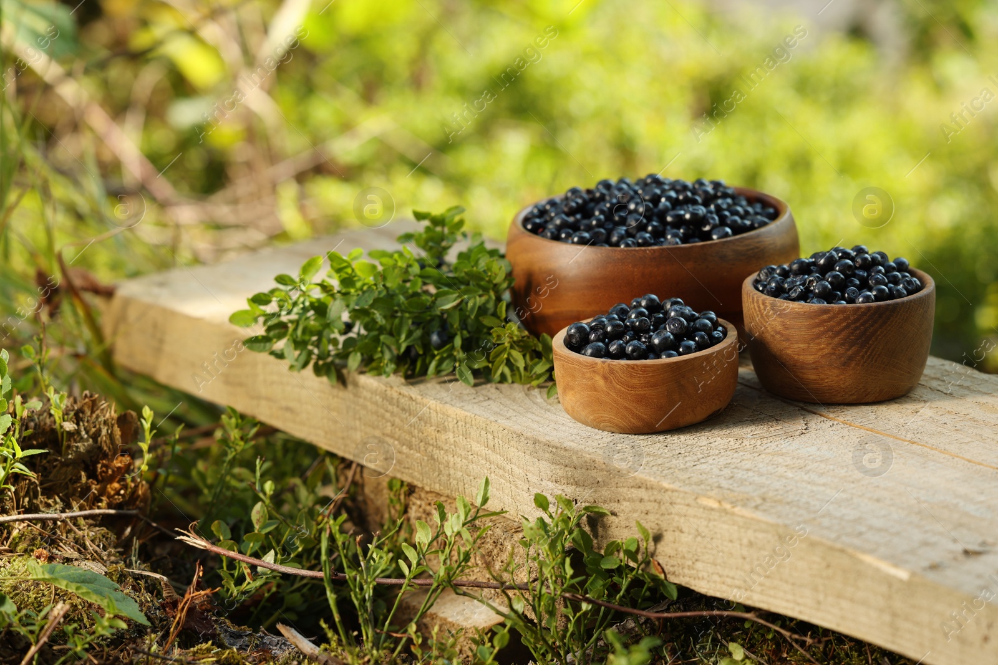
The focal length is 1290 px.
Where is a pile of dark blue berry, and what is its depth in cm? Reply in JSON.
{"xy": [647, 214], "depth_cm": 68.6}
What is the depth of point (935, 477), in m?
0.58
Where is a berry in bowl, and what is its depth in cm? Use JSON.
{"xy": [642, 247], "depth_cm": 66.1}
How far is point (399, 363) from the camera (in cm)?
69.7
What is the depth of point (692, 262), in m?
0.66
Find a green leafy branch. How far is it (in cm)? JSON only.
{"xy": [403, 312], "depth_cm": 67.3}
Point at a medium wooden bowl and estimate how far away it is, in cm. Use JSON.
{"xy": [640, 271], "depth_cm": 65.9}
